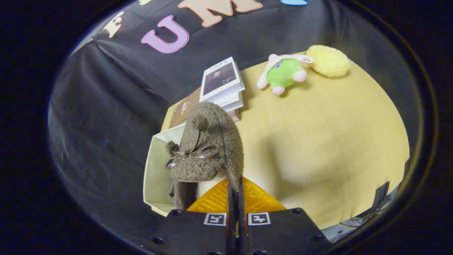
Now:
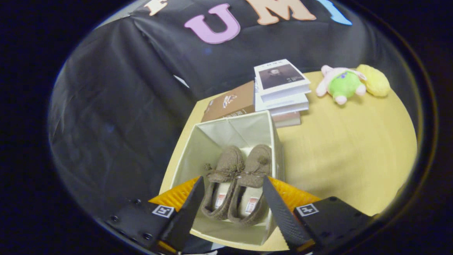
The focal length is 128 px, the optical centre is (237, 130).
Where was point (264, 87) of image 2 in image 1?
[204, 93]
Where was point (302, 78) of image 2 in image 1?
[234, 77]
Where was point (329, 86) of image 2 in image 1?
[267, 78]
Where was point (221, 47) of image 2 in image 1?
[178, 54]
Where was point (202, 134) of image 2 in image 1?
[161, 142]
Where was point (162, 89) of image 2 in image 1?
[136, 103]
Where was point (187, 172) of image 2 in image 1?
[154, 171]
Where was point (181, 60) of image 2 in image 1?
[147, 73]
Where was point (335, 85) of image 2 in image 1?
[270, 76]
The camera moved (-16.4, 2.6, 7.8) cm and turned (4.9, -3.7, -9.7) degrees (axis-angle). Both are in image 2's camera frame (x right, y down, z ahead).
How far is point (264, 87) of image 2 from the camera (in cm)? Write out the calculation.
Same point in image 1: (204, 93)
Lens distortion: too large to triangulate
Depth by eye ≈ 40.9 cm
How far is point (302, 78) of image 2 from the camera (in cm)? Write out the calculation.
Same point in image 1: (234, 77)
Lens distortion: too large to triangulate
Depth by eye ≈ 35.7 cm
